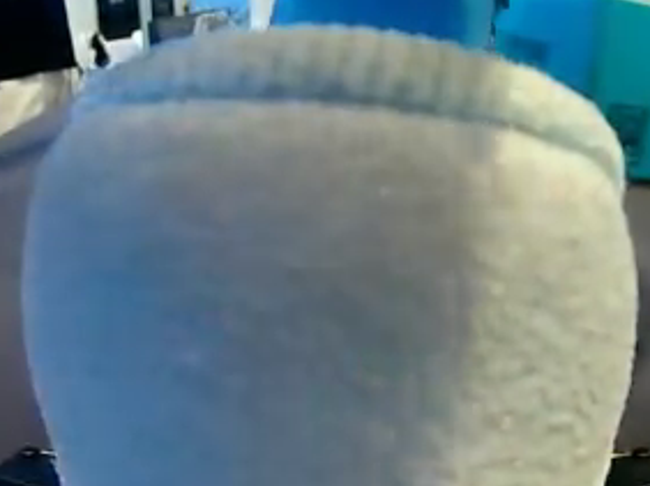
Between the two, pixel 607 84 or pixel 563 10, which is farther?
pixel 563 10

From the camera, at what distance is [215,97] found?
3.8 cm

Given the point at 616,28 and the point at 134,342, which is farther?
the point at 616,28

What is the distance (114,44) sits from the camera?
3.771 m

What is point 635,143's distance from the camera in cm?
31.1

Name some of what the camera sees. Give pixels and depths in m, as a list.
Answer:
- fuzzy heel collar (330, 378): 0.036 m

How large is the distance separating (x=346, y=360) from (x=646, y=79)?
0.365 metres

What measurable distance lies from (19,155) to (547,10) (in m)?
0.540

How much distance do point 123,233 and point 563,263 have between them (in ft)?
0.123

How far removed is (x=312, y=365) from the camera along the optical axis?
0.036 m

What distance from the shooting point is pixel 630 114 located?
29.9 centimetres

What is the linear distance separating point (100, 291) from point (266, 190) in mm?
17

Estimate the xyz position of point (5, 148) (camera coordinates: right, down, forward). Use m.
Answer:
(-0.382, -0.114, 0.482)

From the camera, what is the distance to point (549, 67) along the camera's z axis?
35.7 cm

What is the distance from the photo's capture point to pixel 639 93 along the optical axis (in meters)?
0.291

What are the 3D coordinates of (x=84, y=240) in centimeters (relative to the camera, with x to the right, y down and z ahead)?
(-2.1, 0.0, 3.9)

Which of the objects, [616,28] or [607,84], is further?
[607,84]

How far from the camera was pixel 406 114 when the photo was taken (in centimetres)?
3.7
